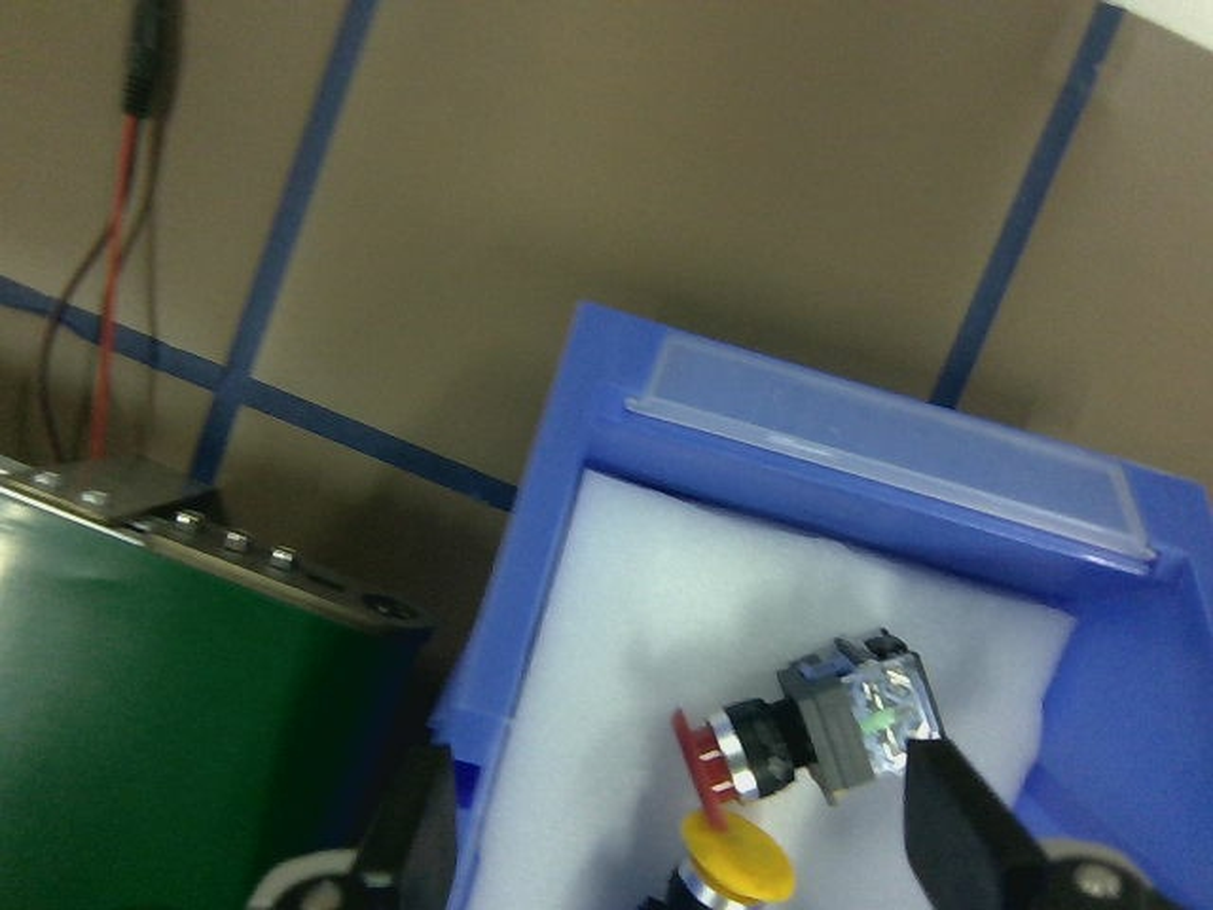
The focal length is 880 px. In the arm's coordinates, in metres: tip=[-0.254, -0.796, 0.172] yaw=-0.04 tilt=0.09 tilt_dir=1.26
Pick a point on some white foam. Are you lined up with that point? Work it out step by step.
White foam: at (679, 605)
Going straight down, the gripper lands at: (639, 620)
Error right in the picture ≈ 0.014 m
Error up in the picture ≈ 0.005 m
Picture right, in the arm's axes = (cos(yaw), sin(yaw)) = (cos(-0.04), sin(-0.04)) = (0.999, -0.040)
Picture up, in the arm's axes = (-sin(yaw), cos(yaw)) = (0.040, 0.999)
Move = error right × picture right + error up × picture up = 0.014 × (0.999, -0.040) + 0.005 × (0.040, 0.999) = (0.014, 0.004) m
Target = tip + move = (-0.254, -0.796) + (0.014, 0.004) = (-0.240, -0.792) m
Distance to move = √(0.014² + 0.004²) = 0.015 m
Lined up (within 0.02 m)? 0.015 < 0.02, so yes
